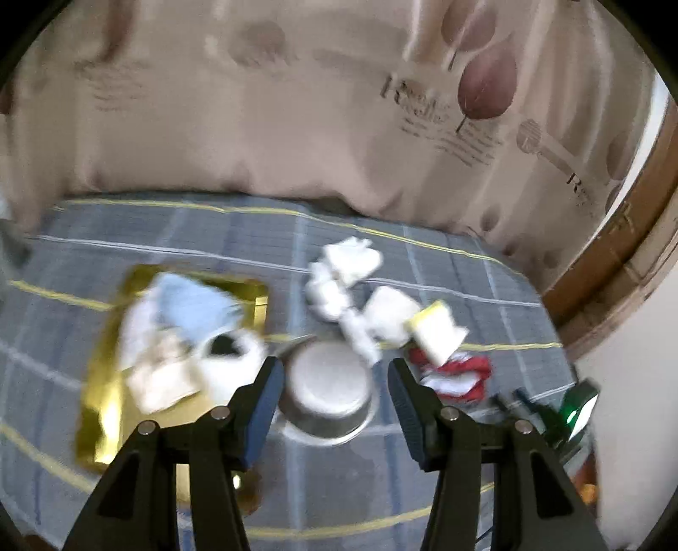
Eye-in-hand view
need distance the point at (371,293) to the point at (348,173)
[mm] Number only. 202
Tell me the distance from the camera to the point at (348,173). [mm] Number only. 402
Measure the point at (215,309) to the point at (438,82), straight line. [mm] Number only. 406
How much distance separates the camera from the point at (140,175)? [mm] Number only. 323
